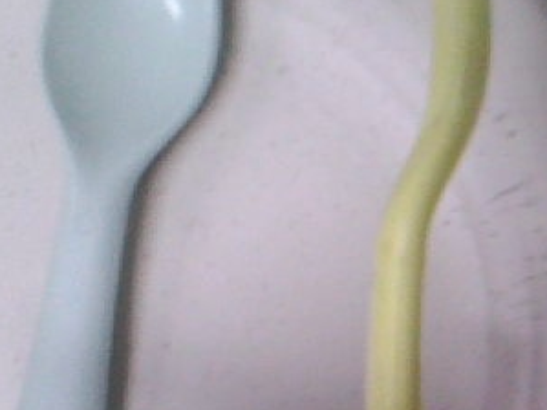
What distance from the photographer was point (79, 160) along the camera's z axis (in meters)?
0.172

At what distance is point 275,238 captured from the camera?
17.4 cm

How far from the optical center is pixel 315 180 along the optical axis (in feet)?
0.568

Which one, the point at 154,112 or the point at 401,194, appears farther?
the point at 154,112

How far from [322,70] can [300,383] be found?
6.0cm

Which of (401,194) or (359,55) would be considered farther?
(359,55)

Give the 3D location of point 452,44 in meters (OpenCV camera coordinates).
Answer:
(0.023, -0.021, 0.117)

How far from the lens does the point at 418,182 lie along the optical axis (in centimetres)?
11.3

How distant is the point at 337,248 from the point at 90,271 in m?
0.046

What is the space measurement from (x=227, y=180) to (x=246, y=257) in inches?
0.59

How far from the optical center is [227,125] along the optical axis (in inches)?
6.86

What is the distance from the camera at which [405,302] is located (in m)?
0.110

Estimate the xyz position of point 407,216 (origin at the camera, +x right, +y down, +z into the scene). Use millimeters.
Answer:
(17, 1, 112)

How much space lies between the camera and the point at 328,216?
173mm

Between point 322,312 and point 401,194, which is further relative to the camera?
point 322,312

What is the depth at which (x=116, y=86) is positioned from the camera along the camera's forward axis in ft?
0.563

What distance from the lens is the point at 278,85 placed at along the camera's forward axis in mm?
174

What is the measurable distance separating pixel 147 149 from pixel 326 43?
0.039 meters

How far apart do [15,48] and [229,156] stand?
45mm

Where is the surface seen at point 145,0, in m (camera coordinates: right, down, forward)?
(-0.023, -0.036, 0.170)

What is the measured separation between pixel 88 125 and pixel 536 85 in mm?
81
